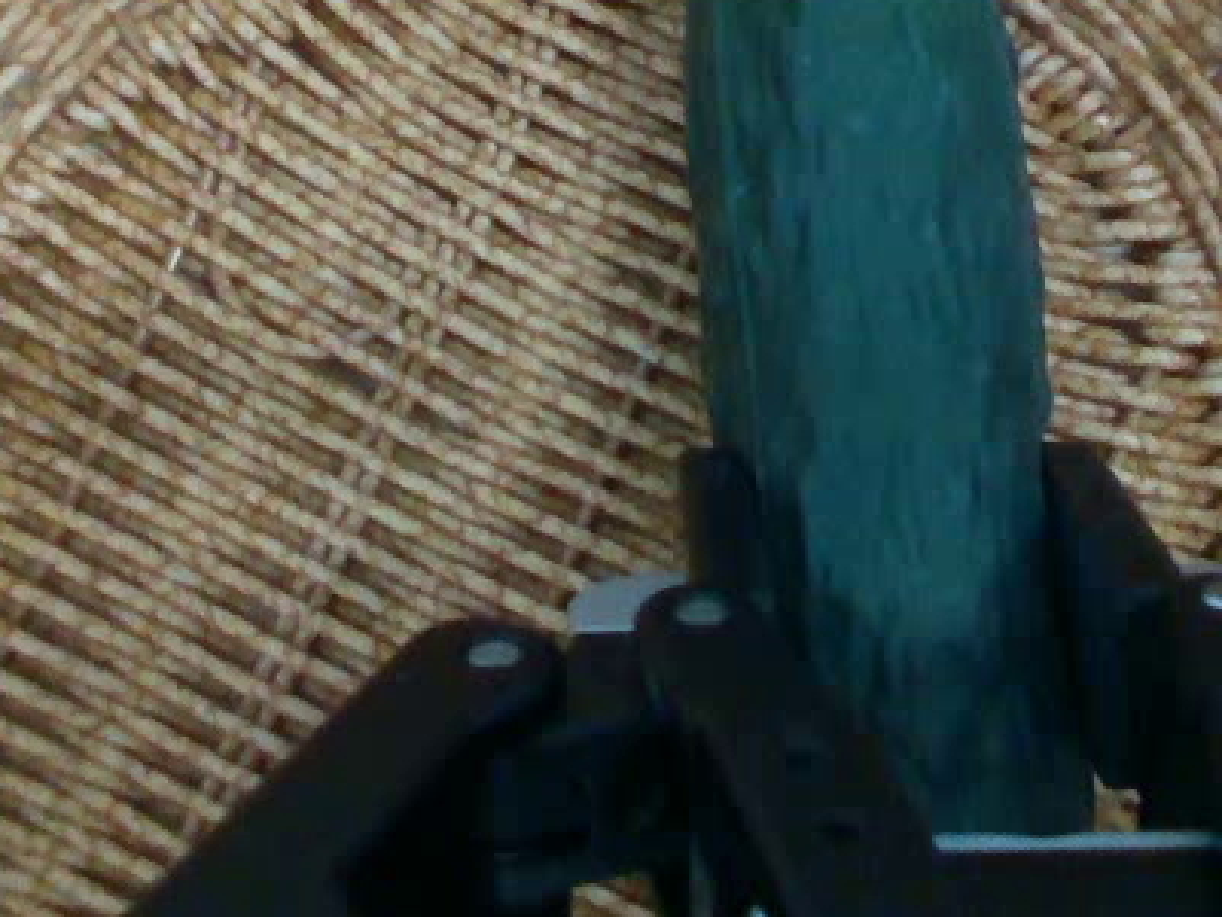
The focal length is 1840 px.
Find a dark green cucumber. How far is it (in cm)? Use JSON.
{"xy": [876, 269], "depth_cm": 18.1}
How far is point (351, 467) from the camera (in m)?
0.238
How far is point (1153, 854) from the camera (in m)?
0.119
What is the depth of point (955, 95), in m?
0.185
